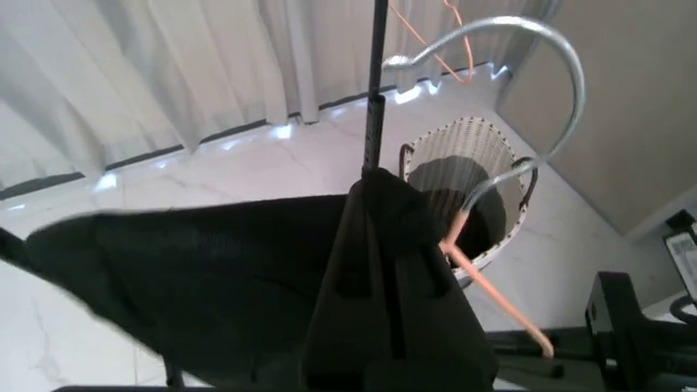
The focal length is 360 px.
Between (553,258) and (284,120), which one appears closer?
(553,258)

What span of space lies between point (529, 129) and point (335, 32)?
95.1 centimetres

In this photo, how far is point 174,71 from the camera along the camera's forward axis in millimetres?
1331

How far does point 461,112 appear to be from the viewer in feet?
5.63

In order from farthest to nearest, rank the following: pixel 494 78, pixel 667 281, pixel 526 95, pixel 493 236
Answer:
pixel 494 78
pixel 526 95
pixel 667 281
pixel 493 236

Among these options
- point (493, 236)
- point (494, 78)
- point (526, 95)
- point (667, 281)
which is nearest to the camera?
point (493, 236)

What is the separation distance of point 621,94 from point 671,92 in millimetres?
141

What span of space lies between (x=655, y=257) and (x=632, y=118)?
526 millimetres

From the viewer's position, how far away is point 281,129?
5.374 feet

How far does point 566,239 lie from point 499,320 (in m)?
0.45

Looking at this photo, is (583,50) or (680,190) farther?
(583,50)

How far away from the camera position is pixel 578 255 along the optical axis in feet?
4.29

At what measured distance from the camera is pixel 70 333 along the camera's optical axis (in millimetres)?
1145

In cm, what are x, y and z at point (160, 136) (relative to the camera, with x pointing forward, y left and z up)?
(150.8, 79.9, 26.4)

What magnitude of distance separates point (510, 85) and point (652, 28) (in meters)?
0.57

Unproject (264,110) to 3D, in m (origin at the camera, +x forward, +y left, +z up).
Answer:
(1.601, 0.375, 0.397)

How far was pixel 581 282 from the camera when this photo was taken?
1249 millimetres

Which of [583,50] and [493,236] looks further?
[583,50]

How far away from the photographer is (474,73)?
6.121 feet

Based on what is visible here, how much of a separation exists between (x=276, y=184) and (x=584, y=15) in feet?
4.29

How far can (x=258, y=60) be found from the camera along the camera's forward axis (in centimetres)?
140.6

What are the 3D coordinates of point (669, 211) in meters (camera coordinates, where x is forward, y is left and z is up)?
(1.196, -1.094, -0.046)

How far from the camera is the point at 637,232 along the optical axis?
1.30 metres
